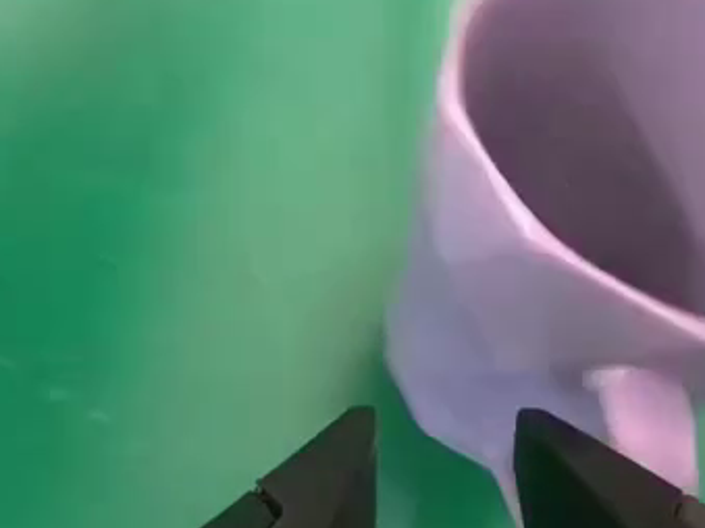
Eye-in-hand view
Q: Trimming the image from the top edge downward, which of the lavender mug at (x=676, y=235) or the handle at (x=643, y=398) stays visible longer?
A: The handle.
Q: Which of the image's two halves, left or right, should you print if you want the handle at (x=643, y=398) in the print?
A: Right.
Q: Would it be accurate to say the lavender mug at (x=676, y=235) is farther from the camera than the handle at (x=643, y=398)?
A: Yes.
